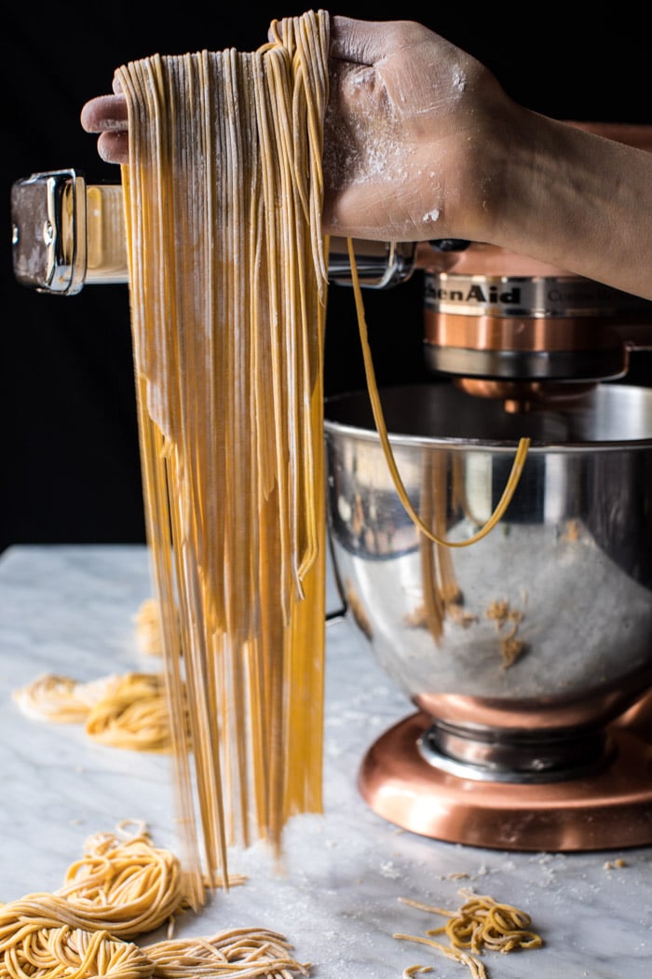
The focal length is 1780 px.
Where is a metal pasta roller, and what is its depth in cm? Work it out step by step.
Pixel: (96, 240)
Endpoints: (14, 226), (413, 267)
Apparent span = √((413 - 14)² + (267 - 226)²) = 401 px
True span ≈ 21.0 cm
Depth = focal length × true span / apparent span = 1780 × 21.0 / 401 = 93.2 cm
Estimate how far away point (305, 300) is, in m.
0.924
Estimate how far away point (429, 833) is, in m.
1.080
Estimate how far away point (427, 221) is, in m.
0.879
